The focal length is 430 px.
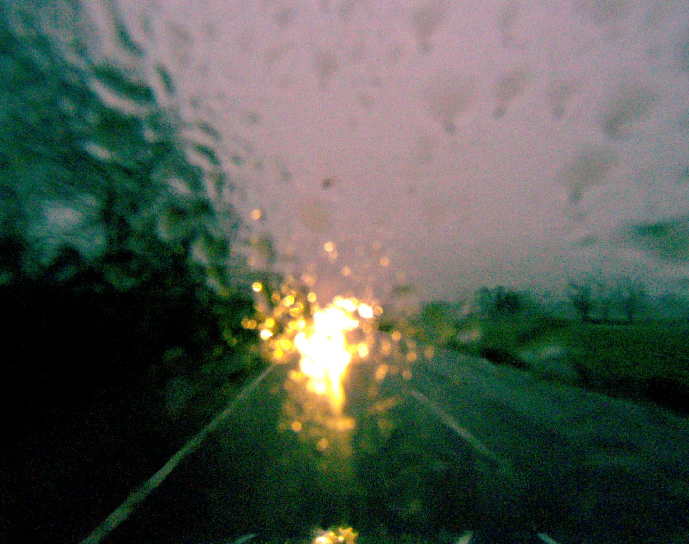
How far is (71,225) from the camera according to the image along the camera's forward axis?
68.4 feet

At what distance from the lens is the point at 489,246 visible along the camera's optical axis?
2.57 metres

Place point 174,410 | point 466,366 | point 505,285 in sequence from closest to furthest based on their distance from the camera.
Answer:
point 505,285 < point 174,410 < point 466,366

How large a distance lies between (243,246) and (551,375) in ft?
183

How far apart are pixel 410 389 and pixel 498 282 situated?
22.0 feet

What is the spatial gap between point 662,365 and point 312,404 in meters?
24.2

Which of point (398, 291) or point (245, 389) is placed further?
point (245, 389)

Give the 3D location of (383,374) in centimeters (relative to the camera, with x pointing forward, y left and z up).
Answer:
(1111, -98, -273)

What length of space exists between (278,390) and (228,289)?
61.2 feet

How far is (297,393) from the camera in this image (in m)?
8.74

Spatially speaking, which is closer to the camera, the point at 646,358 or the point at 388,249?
the point at 388,249

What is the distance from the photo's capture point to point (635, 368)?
22355 millimetres

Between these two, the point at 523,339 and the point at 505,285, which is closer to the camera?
the point at 505,285

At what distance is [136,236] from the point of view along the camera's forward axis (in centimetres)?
2178

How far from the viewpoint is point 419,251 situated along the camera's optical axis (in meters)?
2.72

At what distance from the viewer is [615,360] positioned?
2586 cm

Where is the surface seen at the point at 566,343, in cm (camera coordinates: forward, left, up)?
(3913, -1996, -657)

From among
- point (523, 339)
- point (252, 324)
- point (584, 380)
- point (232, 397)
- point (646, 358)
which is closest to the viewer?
point (232, 397)

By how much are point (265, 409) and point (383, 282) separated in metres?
5.48

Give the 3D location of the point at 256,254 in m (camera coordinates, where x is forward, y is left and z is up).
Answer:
(64.12, 13.53, 2.48)

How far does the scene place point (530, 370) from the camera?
13296mm

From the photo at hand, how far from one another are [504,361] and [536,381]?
4795mm

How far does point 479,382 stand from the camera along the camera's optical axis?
10109 millimetres
